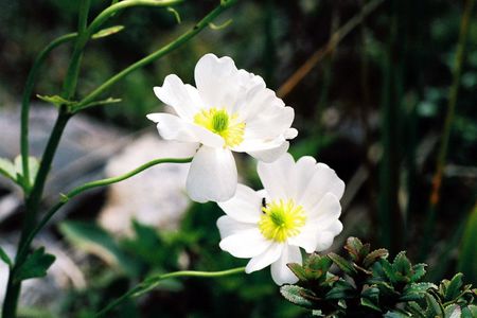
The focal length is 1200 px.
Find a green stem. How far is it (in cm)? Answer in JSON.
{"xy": [92, 187], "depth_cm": 50.6}
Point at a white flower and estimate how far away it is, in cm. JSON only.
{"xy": [223, 123], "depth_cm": 48.7}
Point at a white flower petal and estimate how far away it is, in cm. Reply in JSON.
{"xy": [183, 130], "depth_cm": 46.1}
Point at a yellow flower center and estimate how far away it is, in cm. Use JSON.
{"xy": [222, 125], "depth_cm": 48.6}
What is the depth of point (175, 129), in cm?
46.4
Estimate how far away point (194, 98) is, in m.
0.50
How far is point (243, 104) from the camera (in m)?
0.49
